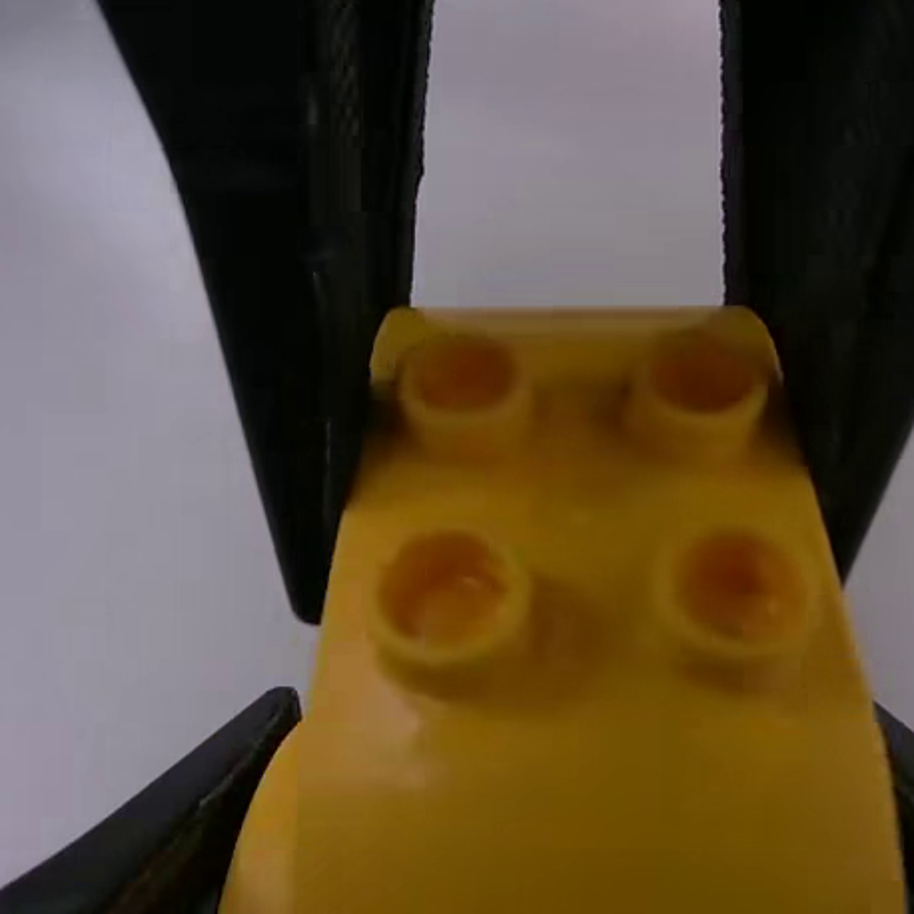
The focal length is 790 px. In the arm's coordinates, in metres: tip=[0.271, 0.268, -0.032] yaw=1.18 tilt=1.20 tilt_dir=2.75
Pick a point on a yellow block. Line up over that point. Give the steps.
Yellow block: pixel (589, 703)
Where the gripper would land: (561, 731)
Offset right in the image ≈ 0.001 m
Offset up in the image ≈ -0.018 m (measured in the arm's xy plane; from this camera angle, the point appears above the landing spot)
Image right, in the arm's axes = (cos(yaw), sin(yaw)) = (cos(1.18), sin(1.18)) = (0.381, 0.925)
Image up, in the arm's axes = (-sin(yaw), cos(yaw)) = (-0.925, 0.381)
Move = offset right · image right + offset up · image up = 0.001 · (0.381, 0.925) + (-0.018) · (-0.925, 0.381) = (0.017, -0.006) m
Goal = tip + move = (0.271, 0.268) + (0.017, -0.006) = (0.288, 0.262) m
Distance to move = √(0.017² + (-0.006)²) = 0.018 m
Already lined up (within 0.02 m)? 0.018 < 0.02, so yes
